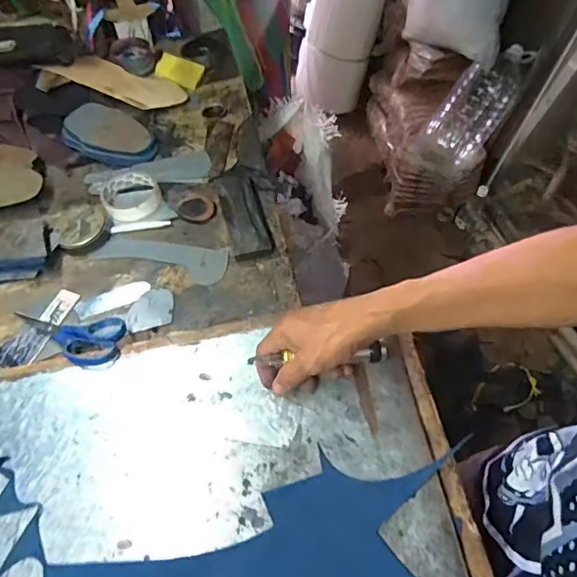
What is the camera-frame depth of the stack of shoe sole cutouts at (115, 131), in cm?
81.6
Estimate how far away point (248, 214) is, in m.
0.69
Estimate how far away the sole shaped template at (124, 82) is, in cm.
88.0
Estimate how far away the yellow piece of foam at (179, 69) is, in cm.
92.3
